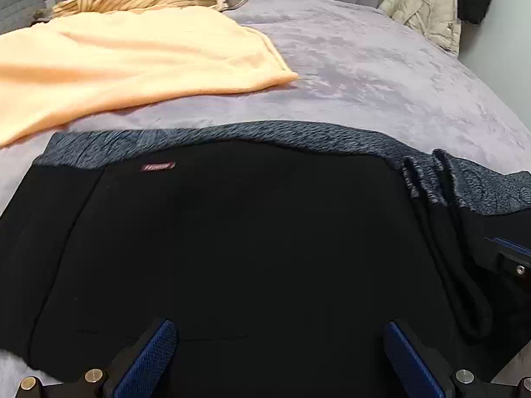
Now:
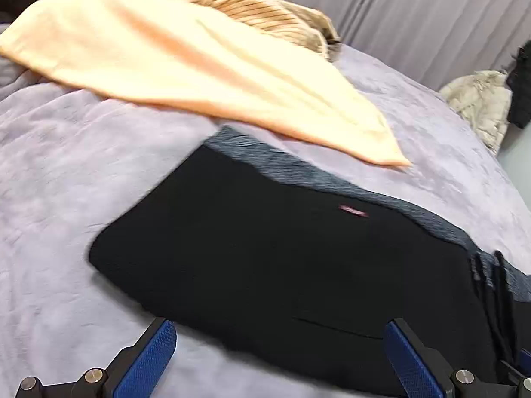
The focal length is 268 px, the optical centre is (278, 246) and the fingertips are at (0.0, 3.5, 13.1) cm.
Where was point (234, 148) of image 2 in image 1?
[57, 153]
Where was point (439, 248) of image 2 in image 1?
[335, 166]
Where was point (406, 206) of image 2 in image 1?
[255, 128]
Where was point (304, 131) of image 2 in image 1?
[148, 93]
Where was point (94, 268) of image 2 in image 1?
out of view
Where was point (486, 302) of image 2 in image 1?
[433, 228]
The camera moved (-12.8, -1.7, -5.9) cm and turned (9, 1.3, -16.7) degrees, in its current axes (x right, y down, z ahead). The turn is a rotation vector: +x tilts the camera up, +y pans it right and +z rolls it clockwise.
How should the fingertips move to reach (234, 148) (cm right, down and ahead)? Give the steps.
Same point in image 1: (57, 153)
Lens distortion: too large to triangulate
Estimated depth ≈ 23.4 cm
Right of the camera ≈ -4.0 cm
Down from the camera ≈ -9.0 cm
Offset = (right, down, depth) - fingertips = (-4.0, -9.0, 23.4) - (0.0, 3.5, 13.1) = (-4.0, -12.5, 10.3) cm
Between the fingers? no
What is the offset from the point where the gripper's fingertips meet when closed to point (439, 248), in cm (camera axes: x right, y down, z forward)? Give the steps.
Same point in image 1: (335, 166)
Lens distortion: too large to triangulate
Estimated depth ≈ 24.5 cm
Right of the camera ≈ 17.0 cm
Down from the camera ≈ 0.3 cm
Offset = (right, down, depth) - fingertips = (17.0, 0.3, 24.5) - (0.0, 3.5, 13.1) = (17.0, -3.2, 11.4) cm
Between the fingers? no
